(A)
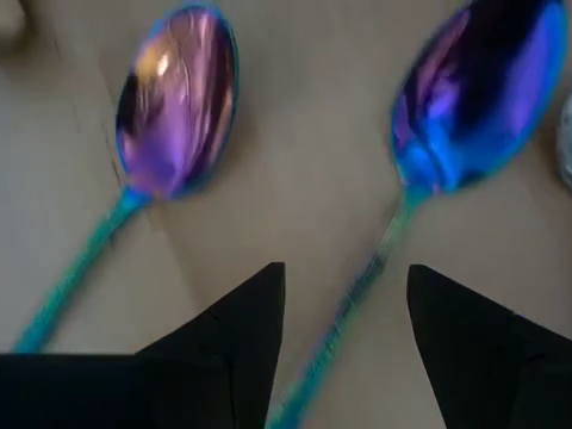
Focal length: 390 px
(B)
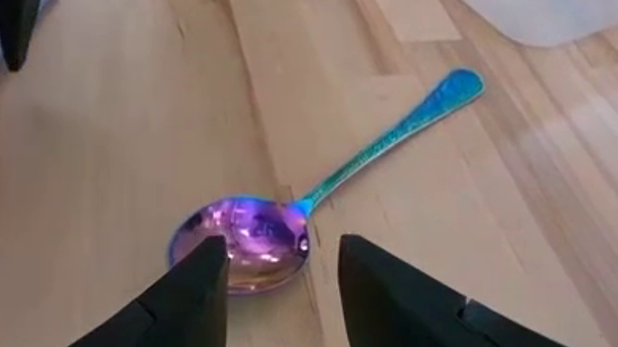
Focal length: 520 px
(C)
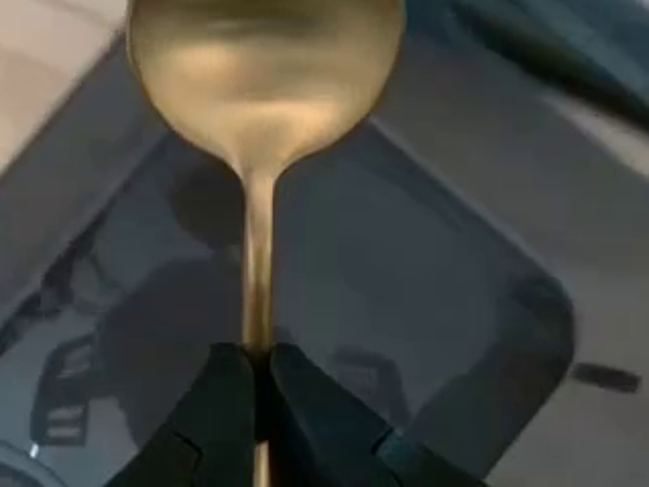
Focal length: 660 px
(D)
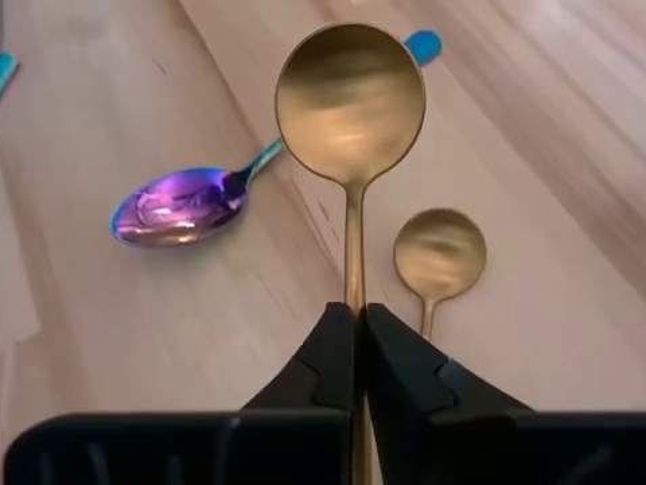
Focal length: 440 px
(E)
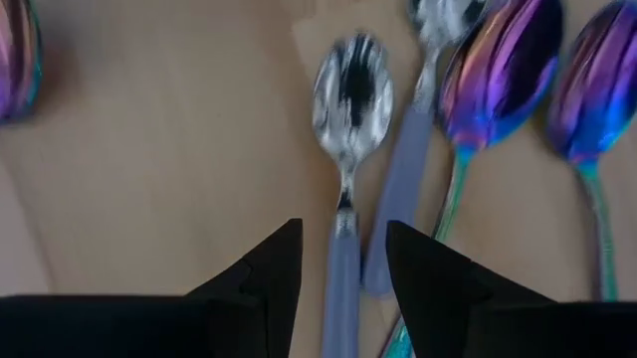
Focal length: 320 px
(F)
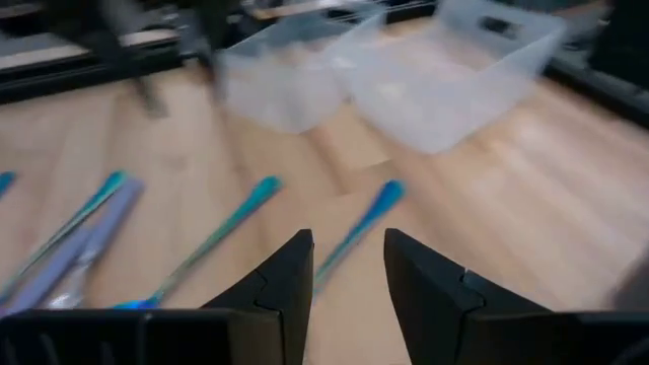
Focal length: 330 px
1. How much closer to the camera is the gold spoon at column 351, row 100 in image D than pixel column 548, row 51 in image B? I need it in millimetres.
213 mm
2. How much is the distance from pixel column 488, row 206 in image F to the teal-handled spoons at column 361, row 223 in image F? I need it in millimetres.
Approx. 110 mm
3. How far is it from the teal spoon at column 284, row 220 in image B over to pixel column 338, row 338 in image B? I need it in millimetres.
Approx. 50 mm
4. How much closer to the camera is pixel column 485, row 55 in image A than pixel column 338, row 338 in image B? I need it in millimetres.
101 mm
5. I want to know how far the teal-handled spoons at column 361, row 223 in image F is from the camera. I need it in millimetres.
Approx. 273 mm
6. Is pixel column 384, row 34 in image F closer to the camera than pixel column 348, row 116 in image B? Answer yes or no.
No
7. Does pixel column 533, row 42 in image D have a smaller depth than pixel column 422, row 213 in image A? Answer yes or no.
No
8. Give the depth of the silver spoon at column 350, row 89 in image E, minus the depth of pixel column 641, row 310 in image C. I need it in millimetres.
-58 mm
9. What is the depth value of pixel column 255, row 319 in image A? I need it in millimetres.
Approx. 72 mm
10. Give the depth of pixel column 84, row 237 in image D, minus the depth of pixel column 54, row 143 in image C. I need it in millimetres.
69 mm
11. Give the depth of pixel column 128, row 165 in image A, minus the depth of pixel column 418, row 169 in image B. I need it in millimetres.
-132 mm
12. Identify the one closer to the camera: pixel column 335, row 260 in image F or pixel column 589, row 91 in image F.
Pixel column 335, row 260 in image F
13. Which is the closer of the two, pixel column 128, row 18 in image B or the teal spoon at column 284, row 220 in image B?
The teal spoon at column 284, row 220 in image B
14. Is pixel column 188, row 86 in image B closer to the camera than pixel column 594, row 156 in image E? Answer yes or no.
No
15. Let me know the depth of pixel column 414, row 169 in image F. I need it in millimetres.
Approx. 317 mm
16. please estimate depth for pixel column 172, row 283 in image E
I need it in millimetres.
Approx. 142 mm
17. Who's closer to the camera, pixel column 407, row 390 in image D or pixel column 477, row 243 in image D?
Pixel column 407, row 390 in image D
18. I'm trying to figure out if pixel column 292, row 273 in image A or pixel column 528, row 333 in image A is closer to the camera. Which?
Pixel column 528, row 333 in image A
